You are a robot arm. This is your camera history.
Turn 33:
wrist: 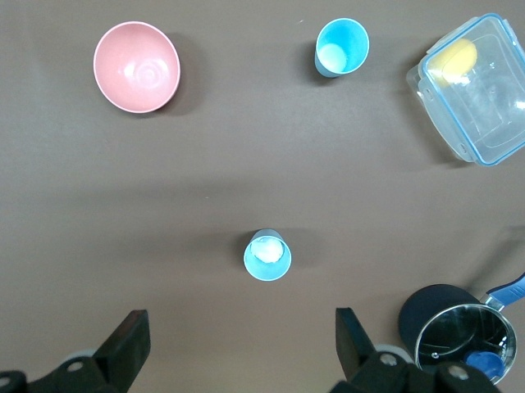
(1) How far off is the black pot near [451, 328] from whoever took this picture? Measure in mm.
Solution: 591
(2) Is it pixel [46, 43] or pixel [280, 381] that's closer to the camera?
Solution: pixel [46, 43]
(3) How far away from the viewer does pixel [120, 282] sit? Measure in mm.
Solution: 608
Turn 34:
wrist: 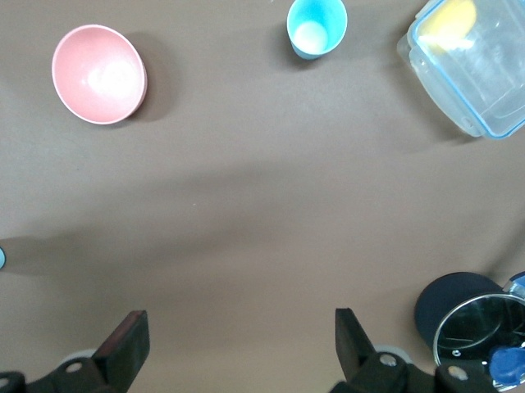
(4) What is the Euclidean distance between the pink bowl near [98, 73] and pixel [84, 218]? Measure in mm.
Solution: 246
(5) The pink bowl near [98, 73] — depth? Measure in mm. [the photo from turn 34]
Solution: 492
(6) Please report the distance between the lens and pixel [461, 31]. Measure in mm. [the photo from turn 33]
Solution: 465
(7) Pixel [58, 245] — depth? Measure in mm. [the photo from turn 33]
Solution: 596
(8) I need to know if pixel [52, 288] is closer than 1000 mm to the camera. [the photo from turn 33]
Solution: Yes
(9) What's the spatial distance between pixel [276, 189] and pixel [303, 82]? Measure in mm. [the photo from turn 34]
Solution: 176
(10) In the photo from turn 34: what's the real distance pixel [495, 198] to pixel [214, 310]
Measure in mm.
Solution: 522
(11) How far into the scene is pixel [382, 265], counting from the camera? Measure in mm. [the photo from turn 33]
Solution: 599
